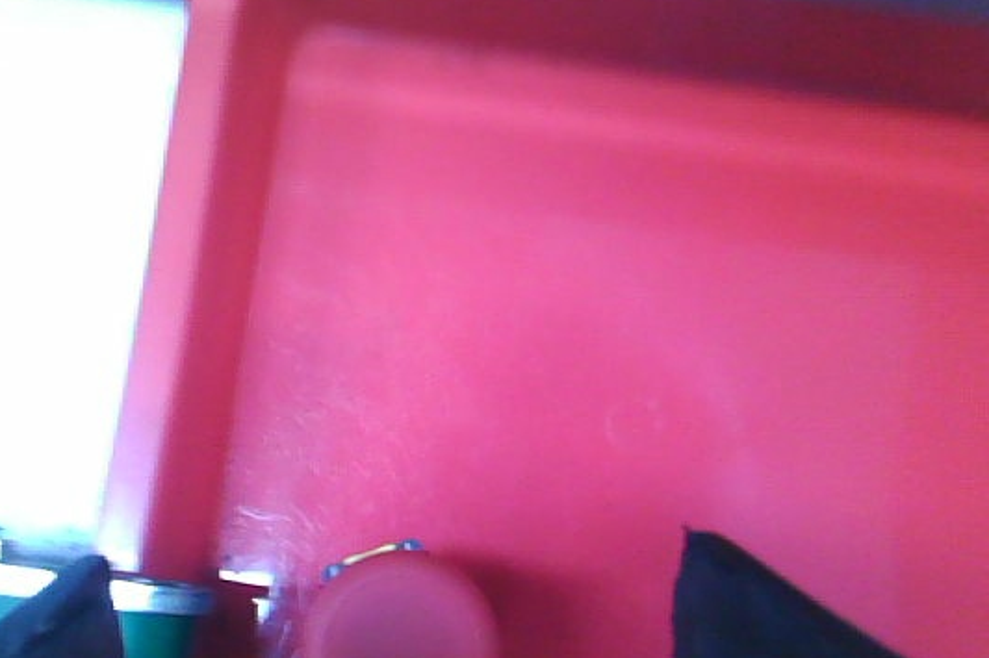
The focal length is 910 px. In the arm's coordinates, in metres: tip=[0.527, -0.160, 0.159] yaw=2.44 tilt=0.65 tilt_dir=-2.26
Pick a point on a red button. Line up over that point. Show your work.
Red button: pixel (403, 655)
Going straight down, the gripper lands at: (408, 624)
Gap right in the image: about -0.002 m
Gap up in the image: about -0.006 m
Image right, in the arm's axes = (cos(yaw), sin(yaw)) = (cos(2.44), sin(2.44)) = (-0.764, 0.645)
Image up, in the arm's axes = (-sin(yaw), cos(yaw)) = (-0.645, -0.764)
Move = gap right * image right + gap up * image up = -0.002 * (-0.764, 0.645) + (-0.006) * (-0.645, -0.764) = (0.005, 0.003) m
Target = tip + move = (0.527, -0.160) + (0.005, 0.003) = (0.532, -0.157) m
Distance to move = sqrt(0.005^2 + 0.003^2) = 0.006 m
Lined up before moving (within 0.02 m)? 0.006 < 0.02, so yes
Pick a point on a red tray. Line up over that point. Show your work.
Red tray: pixel (581, 312)
Going straight down, the gripper lands at: (408, 624)
Gap right in the image: about 0.053 m
Gap up in the image: about 0.088 m
Image right, in the arm's axes = (cos(yaw), sin(yaw)) = (cos(2.44), sin(2.44)) = (-0.764, 0.645)
Image up, in the arm's axes = (-sin(yaw), cos(yaw)) = (-0.645, -0.764)
Move = gap right * image right + gap up * image up = 0.053 * (-0.764, 0.645) + 0.088 * (-0.645, -0.764) = (-0.097, -0.033) m
Target = tip + move = (0.527, -0.160) + (-0.097, -0.033) = (0.430, -0.193) m
Distance to move = sqrt((-0.097)^2 + (-0.033)^2) = 0.102 m
Lined up before moving (within 0.02 m)? 0.102 >= 0.02, so no
